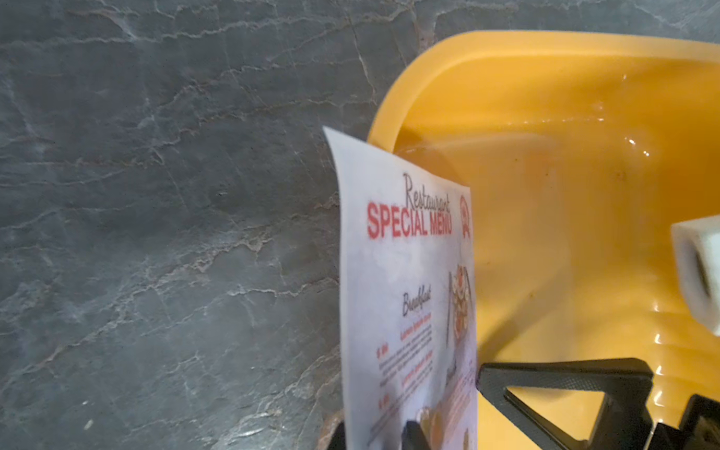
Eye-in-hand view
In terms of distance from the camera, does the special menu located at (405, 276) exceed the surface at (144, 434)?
no

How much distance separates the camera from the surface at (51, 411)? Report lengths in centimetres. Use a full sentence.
Looking through the camera, the surface at (51, 411) is about 13.9 centimetres away.

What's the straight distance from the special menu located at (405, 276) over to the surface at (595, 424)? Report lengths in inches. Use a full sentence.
The distance separating the special menu located at (405, 276) and the surface at (595, 424) is roughly 6.1 inches.

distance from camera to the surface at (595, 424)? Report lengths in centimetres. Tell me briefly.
The surface at (595, 424) sits 16.9 centimetres from the camera.

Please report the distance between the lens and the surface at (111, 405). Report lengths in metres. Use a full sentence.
Relative to the camera, the surface at (111, 405) sits at a depth of 0.144 metres.

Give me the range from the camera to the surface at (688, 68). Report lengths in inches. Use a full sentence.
The camera is separated from the surface at (688, 68) by 6.5 inches.

